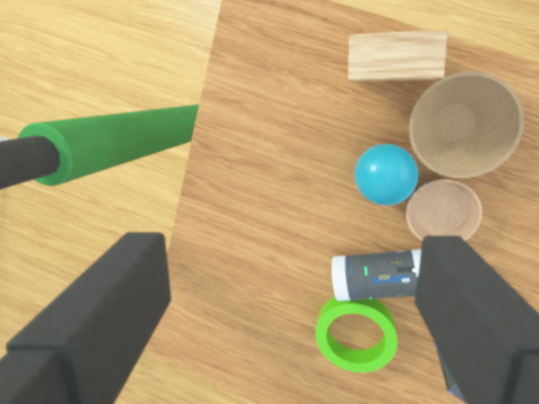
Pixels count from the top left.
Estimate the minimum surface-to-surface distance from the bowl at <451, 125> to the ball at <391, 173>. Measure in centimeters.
around 0.5 cm
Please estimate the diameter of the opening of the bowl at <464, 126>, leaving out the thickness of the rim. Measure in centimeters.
around 9.7 cm
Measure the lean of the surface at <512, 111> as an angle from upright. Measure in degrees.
around 29°
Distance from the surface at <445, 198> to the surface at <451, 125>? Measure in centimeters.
around 8.3 cm
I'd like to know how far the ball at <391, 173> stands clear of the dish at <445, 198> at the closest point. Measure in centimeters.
around 0.8 cm
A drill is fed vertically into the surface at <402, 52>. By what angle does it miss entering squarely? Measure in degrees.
around 0°
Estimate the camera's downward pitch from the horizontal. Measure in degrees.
around 65°
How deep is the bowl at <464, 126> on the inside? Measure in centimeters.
around 3.8 cm
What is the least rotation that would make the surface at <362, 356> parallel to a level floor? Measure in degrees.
around 90°
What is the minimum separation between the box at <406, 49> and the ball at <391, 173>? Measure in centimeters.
around 6.6 cm
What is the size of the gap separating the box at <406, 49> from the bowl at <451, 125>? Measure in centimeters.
around 0.7 cm
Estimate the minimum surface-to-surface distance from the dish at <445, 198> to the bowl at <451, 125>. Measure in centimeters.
around 1.5 cm
